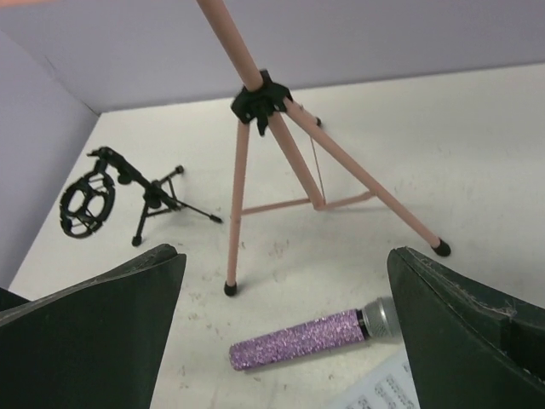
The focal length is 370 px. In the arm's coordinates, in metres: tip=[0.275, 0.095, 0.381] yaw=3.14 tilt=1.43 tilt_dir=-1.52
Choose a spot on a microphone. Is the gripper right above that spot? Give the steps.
Microphone: at (345, 328)
Spot straight below the gripper: (390, 368)
Offset right in the image ≈ -0.044 m
Offset up in the image ≈ 0.044 m
Image right, in the arm's axes = (cos(yaw), sin(yaw)) = (cos(3.14), sin(3.14)) = (-1.000, 0.002)
Image up, in the arm's axes = (-sin(yaw), cos(yaw)) = (-0.002, -1.000)
Move = offset right * image right + offset up * image up = -0.044 * (-1.000, 0.002) + 0.044 * (-0.002, -1.000) = (0.044, -0.044) m
Goal = tip + move = (0.275, 0.095) + (0.044, -0.044) = (0.319, 0.051) m
Length of the move = sqrt(0.044^2 + (-0.044)^2) = 0.062 m
Lined up (within 0.02 m)? 0.062 >= 0.02, so no
